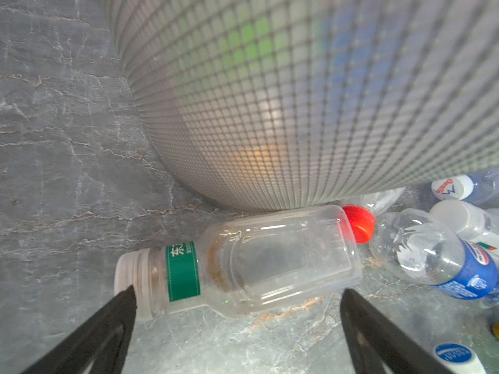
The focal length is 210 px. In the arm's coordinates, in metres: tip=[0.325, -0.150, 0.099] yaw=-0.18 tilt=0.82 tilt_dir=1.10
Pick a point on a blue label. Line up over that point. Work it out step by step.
Blue label: at (452, 352)
Going straight down, the gripper lands at: (210, 291)
Offset right in the picture ≈ 0.226 m
Offset up in the picture ≈ -0.060 m
Picture right, in the arm's axes = (cos(yaw), sin(yaw)) = (cos(-0.18), sin(-0.18)) = (0.984, -0.179)
Picture up, in the arm's axes = (-sin(yaw), cos(yaw)) = (0.179, 0.984)
Move = offset right · picture right + offset up · picture up = 0.226 · (0.984, -0.179) + (-0.060) · (0.179, 0.984) = (0.212, -0.099) m
Target = tip + move = (0.325, -0.150) + (0.212, -0.099) = (0.537, -0.249) m
Length of the move = √(0.212² + (-0.099)²) = 0.234 m
Already lined up (within 0.02 m)? 0.234 ≥ 0.02, so no
